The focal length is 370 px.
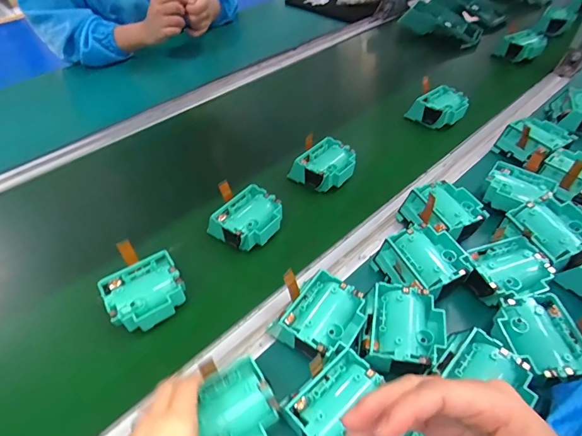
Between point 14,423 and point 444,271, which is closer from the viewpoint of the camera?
point 444,271

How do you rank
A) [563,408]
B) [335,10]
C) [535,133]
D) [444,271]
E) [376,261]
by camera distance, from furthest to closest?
[335,10], [535,133], [376,261], [444,271], [563,408]

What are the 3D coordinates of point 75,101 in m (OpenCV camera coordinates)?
(-0.516, -0.280, 0.891)

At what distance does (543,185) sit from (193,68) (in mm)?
750

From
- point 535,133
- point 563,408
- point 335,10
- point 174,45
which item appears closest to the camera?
point 563,408

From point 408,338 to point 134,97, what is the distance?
85.7 cm

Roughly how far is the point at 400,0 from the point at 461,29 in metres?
0.20

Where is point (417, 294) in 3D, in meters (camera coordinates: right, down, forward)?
(0.120, 0.073, 0.353)

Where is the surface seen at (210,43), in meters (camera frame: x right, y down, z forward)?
(-0.186, -0.403, 0.858)

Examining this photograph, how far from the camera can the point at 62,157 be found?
2.042 ft

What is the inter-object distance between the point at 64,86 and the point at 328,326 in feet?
2.85

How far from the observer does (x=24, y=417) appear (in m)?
1.05

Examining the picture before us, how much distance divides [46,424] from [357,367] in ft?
3.89

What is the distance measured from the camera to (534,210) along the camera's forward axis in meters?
0.42

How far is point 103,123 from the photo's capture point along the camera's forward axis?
3.084 feet

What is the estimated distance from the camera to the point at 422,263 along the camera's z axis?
0.38m

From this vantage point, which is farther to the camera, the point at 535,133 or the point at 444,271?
the point at 535,133

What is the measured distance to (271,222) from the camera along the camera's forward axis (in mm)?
439

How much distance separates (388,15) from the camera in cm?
91.9

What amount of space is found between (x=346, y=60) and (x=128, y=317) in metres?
0.97

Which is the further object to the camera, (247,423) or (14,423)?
(14,423)

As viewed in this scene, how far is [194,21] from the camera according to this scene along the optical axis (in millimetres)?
761

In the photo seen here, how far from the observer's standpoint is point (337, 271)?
42.7 centimetres
